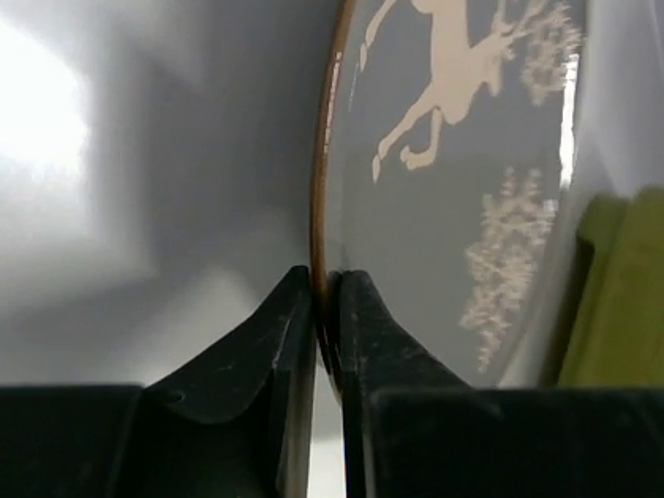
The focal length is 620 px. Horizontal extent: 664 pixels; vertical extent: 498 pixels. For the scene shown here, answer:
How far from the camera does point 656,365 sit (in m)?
0.322

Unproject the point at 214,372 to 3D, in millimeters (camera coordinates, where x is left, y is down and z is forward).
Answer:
(16, 17, 86)

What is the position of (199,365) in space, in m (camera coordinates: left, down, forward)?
(0.019, 0.016, 0.089)

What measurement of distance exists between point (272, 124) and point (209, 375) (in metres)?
0.085

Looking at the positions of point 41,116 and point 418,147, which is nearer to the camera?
point 41,116

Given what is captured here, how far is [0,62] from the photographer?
0.337ft

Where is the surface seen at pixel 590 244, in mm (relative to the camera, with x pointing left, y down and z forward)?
(-160, -3, 377)

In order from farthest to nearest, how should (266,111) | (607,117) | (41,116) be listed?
(607,117) → (266,111) → (41,116)

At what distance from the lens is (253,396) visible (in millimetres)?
75

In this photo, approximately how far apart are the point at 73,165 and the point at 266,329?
0.162ft

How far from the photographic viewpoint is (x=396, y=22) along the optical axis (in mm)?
170

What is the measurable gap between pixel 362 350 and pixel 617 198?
0.326 metres

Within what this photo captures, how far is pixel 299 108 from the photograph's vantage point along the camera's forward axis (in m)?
0.161

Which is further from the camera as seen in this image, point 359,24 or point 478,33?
point 478,33

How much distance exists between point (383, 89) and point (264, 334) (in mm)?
95

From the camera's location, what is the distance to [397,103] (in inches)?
7.06

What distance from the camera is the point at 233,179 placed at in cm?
14.9

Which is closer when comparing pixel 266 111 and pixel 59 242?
pixel 59 242

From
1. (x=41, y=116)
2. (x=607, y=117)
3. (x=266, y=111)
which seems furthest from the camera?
(x=607, y=117)

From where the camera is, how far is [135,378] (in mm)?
138

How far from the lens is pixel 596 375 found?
34.0cm

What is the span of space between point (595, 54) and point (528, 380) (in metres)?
0.191

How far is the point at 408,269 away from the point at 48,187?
0.117 meters
